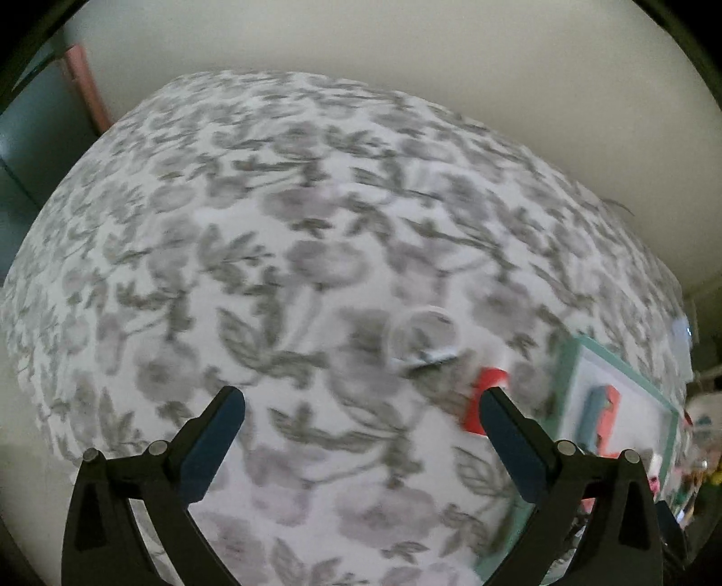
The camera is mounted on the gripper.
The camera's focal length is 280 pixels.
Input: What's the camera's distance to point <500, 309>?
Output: Approximately 224 mm
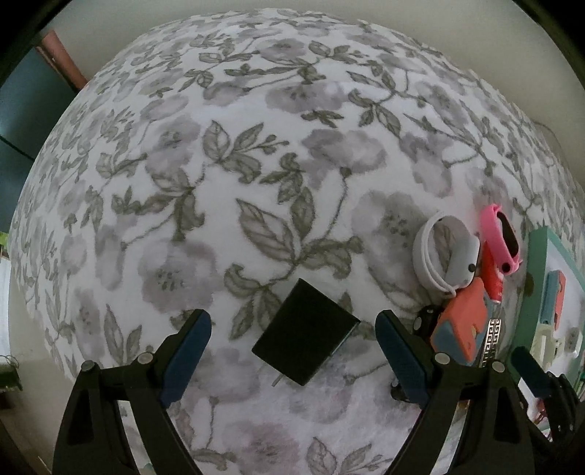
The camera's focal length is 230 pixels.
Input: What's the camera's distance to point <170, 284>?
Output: Approximately 151 mm
